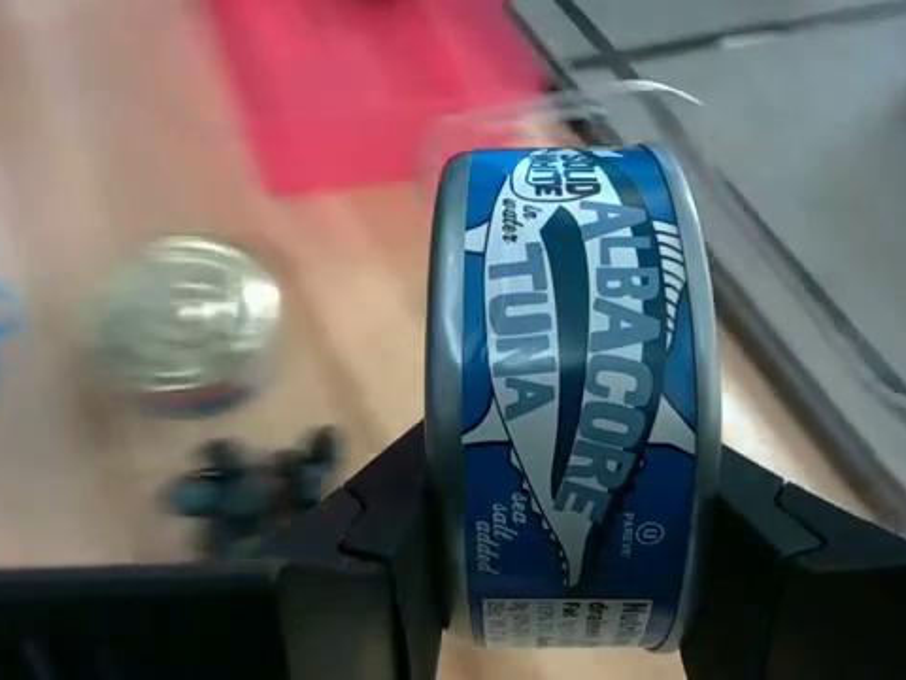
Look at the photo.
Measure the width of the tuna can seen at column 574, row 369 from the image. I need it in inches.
1.4 inches
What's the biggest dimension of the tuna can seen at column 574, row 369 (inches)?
2.7 inches
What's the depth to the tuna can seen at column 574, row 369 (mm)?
73 millimeters
